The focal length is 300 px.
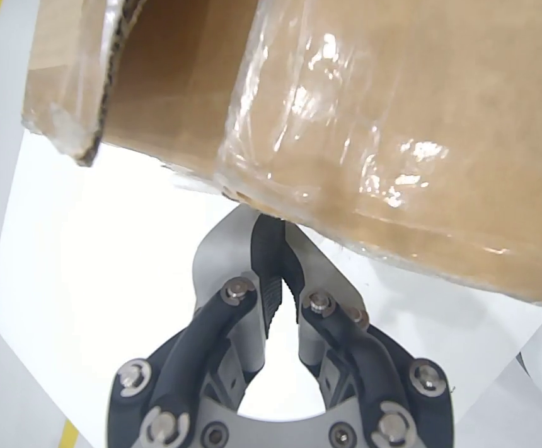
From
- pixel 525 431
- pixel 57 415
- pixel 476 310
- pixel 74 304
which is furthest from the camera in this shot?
pixel 57 415

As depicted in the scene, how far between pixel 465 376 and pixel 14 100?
1976 millimetres

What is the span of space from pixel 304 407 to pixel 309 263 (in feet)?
0.75

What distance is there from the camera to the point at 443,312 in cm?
22.0

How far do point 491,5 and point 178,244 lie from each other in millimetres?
301

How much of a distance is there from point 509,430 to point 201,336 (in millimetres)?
987

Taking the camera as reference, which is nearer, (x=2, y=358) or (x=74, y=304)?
(x=74, y=304)

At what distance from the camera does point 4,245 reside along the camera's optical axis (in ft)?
1.47

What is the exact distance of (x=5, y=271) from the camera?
453 mm

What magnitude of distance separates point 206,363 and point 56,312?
44.3 cm

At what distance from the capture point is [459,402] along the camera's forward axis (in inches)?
8.67

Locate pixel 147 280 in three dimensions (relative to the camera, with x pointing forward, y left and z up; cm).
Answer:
(33.7, 13.6, -6.2)

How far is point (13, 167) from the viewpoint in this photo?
145.6 cm

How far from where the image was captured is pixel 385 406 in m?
0.06

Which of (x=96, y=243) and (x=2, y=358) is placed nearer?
(x=96, y=243)

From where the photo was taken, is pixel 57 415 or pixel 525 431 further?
pixel 57 415

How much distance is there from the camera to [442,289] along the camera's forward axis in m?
0.22

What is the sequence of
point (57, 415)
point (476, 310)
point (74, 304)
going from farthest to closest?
point (57, 415) → point (74, 304) → point (476, 310)

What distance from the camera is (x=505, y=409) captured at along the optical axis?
0.69 meters

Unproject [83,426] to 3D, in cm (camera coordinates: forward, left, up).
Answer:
(40.6, 25.9, -27.9)

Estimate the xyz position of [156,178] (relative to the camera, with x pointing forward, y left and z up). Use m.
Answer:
(0.321, 0.120, 0.047)

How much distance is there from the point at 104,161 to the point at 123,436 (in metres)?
0.35

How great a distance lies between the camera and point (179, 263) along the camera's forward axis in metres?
0.32
